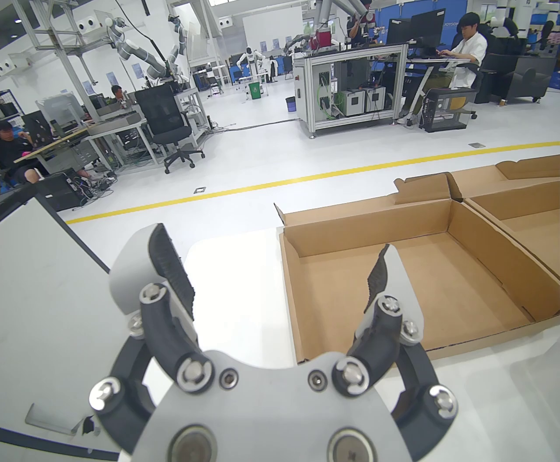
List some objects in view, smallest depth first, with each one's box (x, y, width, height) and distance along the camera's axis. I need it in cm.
- open cardboard box: [278, 174, 282, 186]; 29.3 cm
- black computer monitor: [410, 8, 35, 40]; 214.6 cm
- white desk: [405, 57, 65, 63]; 235.8 cm
- black computer monitor: [386, 18, 26, 27]; 250.4 cm
- black computer tower: [35, 168, 52, 43]; 251.8 cm
- black office chair: [135, 84, 70, 90]; 279.2 cm
- blue trash bin: [286, 97, 11, 15]; 401.1 cm
- whiteboard: [243, 6, 61, 46]; 485.2 cm
- green trash bin: [249, 82, 12, 18]; 540.6 cm
- white desk: [238, 72, 31, 28]; 572.5 cm

